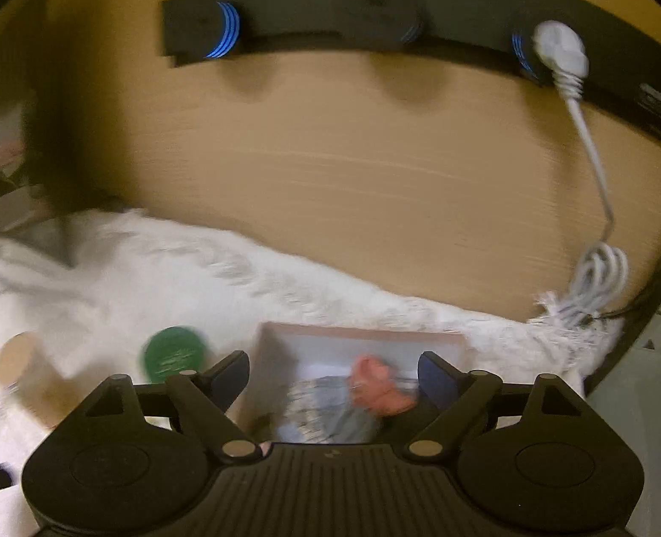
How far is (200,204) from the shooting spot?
1.172 feet

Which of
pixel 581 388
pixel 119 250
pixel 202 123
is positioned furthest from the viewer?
pixel 119 250

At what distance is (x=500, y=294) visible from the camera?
0.30m

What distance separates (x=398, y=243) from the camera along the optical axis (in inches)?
12.04

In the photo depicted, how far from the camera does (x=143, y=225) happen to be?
0.34 meters

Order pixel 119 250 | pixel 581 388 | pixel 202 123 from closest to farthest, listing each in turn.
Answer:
1. pixel 581 388
2. pixel 202 123
3. pixel 119 250

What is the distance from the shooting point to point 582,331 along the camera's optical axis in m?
0.23

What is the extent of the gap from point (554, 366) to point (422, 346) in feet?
0.48

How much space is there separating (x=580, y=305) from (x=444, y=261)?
148mm

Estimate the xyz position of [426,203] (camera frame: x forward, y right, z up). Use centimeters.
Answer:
(27.4, 8.7, 5.9)

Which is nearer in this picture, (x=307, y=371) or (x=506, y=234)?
(x=506, y=234)

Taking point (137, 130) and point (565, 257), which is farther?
point (137, 130)

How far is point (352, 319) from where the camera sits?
0.30m

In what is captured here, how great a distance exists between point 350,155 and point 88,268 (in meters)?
0.39

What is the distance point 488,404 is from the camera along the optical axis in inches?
2.84

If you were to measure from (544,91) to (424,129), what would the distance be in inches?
4.39

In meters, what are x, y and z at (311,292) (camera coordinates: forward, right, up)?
(0.318, -0.019, -0.024)

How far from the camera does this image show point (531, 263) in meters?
0.27

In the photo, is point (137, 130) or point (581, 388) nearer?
point (581, 388)

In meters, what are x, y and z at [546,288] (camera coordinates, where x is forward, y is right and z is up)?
(0.271, 0.222, -0.018)

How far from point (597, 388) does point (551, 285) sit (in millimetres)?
120

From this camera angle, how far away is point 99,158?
368mm

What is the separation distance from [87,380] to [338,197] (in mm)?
360
